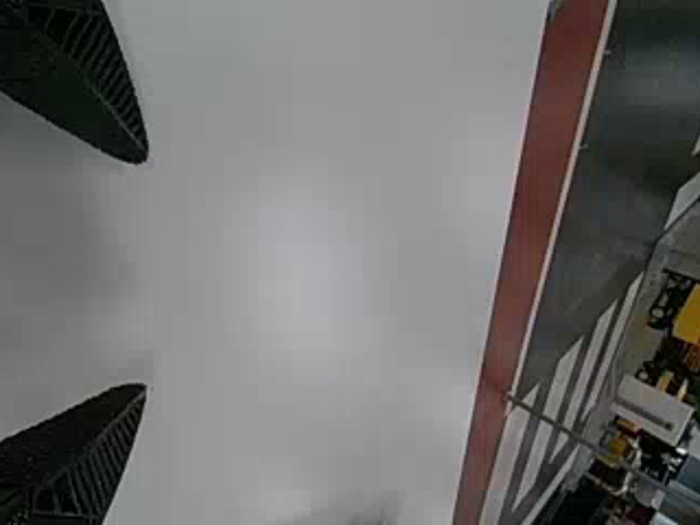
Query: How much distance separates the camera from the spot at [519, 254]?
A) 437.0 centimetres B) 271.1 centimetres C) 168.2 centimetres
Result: B
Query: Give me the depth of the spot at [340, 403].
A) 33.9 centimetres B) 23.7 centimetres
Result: A
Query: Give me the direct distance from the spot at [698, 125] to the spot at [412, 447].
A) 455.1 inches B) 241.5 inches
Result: B
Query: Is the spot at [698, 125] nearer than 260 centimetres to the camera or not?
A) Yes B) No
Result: B
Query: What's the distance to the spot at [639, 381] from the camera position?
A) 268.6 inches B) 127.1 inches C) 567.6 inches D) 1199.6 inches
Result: A
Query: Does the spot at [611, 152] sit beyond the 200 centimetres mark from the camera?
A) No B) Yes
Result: B
